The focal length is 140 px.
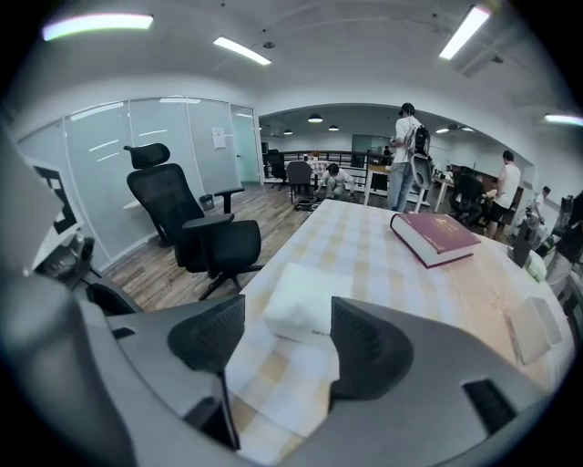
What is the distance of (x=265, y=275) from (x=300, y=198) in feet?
9.13

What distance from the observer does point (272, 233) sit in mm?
1786

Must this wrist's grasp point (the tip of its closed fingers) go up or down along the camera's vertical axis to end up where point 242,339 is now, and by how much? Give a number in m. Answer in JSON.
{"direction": "down", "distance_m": 0.091}

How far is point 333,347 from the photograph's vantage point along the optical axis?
0.14 m

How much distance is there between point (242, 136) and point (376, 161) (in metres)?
3.53

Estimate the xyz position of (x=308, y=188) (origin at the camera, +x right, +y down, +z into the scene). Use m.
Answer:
(0.441, -1.031, 3.244)

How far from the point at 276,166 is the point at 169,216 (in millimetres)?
3230

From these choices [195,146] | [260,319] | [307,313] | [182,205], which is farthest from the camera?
[195,146]

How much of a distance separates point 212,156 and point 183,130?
84.0 cm

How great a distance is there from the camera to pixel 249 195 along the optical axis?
3342 mm

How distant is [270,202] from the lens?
9.248 feet

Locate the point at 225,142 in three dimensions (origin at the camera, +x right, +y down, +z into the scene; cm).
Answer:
(-155.4, -210.9, 278.5)

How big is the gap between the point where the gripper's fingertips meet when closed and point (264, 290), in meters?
0.13

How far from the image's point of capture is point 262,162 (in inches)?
154.61

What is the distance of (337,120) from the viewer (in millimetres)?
3729

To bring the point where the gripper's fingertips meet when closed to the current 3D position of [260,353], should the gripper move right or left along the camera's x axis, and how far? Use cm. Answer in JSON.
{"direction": "left", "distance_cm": 3.0}

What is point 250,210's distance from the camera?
98.23 inches

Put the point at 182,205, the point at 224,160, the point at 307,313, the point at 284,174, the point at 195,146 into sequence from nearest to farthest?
the point at 307,313
the point at 182,205
the point at 195,146
the point at 224,160
the point at 284,174

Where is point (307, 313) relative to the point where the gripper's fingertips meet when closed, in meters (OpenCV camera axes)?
(0.025, 0.032, 0.021)

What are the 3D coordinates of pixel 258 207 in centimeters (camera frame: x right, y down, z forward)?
(-62.1, -44.9, 260.0)

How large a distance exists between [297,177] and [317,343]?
7.958 feet

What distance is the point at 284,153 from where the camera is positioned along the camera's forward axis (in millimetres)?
3513

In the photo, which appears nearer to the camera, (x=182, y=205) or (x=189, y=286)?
(x=182, y=205)

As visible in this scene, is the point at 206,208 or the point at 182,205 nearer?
the point at 182,205

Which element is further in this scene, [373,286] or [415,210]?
[415,210]

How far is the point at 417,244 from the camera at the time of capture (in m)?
0.26

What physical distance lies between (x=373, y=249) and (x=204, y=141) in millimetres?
3431
